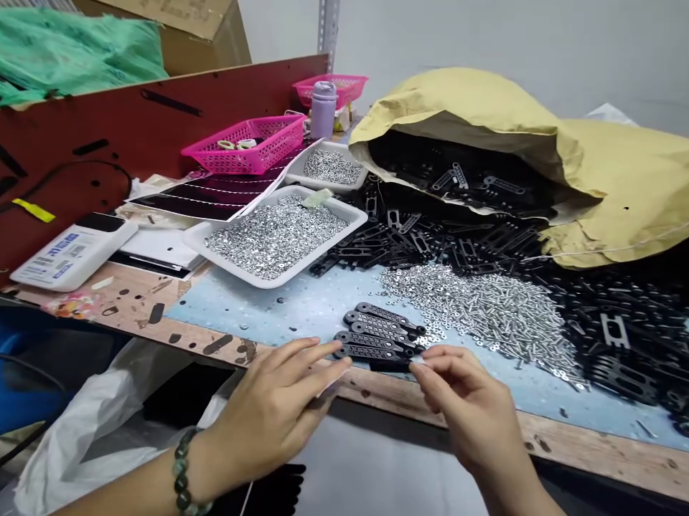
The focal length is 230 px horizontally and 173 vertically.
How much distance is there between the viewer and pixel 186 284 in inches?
12.57

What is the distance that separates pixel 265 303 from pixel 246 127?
575 mm

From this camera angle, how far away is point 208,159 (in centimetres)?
43.3

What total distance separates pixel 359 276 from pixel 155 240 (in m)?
0.328

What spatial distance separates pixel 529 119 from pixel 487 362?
521 mm

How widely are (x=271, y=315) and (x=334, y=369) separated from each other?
0.133 m

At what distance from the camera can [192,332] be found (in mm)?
275

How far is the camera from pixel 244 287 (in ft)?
1.086

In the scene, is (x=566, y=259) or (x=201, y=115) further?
(x=201, y=115)

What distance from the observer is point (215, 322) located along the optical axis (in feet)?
0.941

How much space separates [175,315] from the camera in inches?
11.28

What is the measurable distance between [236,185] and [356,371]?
53.2cm

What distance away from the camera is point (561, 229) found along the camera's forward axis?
16.73 inches

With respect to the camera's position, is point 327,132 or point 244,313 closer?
point 244,313

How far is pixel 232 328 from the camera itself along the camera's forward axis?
284mm

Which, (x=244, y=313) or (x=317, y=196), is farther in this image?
(x=317, y=196)

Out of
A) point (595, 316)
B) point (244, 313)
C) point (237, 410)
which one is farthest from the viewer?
point (595, 316)

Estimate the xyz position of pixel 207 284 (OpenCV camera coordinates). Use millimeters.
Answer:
(-203, 53, 325)

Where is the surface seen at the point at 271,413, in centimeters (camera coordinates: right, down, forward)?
(-5.7, 15.8, 17.0)

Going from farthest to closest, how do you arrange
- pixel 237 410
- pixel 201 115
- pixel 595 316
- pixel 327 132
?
1. pixel 327 132
2. pixel 201 115
3. pixel 595 316
4. pixel 237 410

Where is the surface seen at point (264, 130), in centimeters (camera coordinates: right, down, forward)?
(-21.2, -44.1, 58.4)

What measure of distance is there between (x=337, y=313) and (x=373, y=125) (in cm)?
40.8

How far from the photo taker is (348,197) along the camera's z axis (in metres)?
0.453
